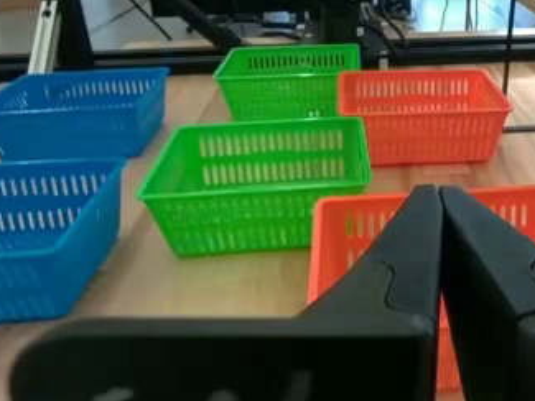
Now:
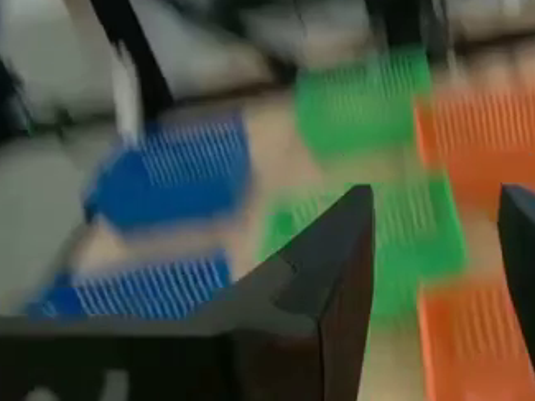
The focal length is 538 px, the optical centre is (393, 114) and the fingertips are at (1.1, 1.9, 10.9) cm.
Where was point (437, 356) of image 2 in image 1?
[326, 247]
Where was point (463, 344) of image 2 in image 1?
[353, 236]
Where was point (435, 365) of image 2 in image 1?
[322, 255]
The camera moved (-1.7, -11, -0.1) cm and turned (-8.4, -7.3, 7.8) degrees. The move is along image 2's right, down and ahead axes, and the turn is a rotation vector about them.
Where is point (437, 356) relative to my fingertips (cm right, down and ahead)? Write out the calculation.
Match in image 1: (326, 247)
Lens distortion: small
Corrected for the turn = (326, 247) rotated by (8.4, 7.3, -7.8) degrees = (408, 168)
Parallax in y = 168 − 356 = -188 px
Pixels from centre = 168 − 114 = 54 px
Depth = (focal length × move down − pixels from centre × move ahead) / parallax = (538 × (-11) − 54 × (-0.1)) / (-188) = (-5918 − (-5.4)) / (-188) = -5912.6 / (-188) = 31.5 cm
Right of the camera = (x − centre x) × depth / focal length = (437 − 393) × 31.5 / 538 = 2.6 cm
Down from the camera = (y − centre y) × depth / focal length = (356 − 114) × 31.5 / 538 = 14.2 cm
Offset = (right, down, depth) − fingertips = (2.6, 14.2, 31.5) − (1.1, 1.9, 10.9) = (1.5, 12.3, 20.6) cm
If I closed now, would that point be between the fingertips? no
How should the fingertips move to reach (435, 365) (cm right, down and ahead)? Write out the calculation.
Match in image 1: (322, 255)
Lens distortion: small
Corrected for the turn = (322, 255) rotated by (8.4, 7.3, -7.8) degrees = (406, 176)
Parallax in y = 176 − 365 = -189 px
Pixels from centre = 176 − 114 = 62 px
Depth = (focal length × move down − pixels from centre × move ahead) / parallax = (538 × (-11) − 62 × (-0.1)) / (-189) = (-5918 − (-6.2)) / (-189) = -5911.8 / (-189) = 31.3 cm
Right of the camera = (x − centre x) × depth / focal length = (435 − 393) × 31.3 / 538 = 2.4 cm
Down from the camera = (y − centre y) × depth / focal length = (365 − 114) × 31.3 / 538 = 14.6 cm
Offset = (right, down, depth) − fingertips = (2.4, 14.6, 31.3) − (1.1, 1.9, 10.9) = (1.3, 12.7, 20.4) cm
If I closed now, would that point be between the fingertips? no
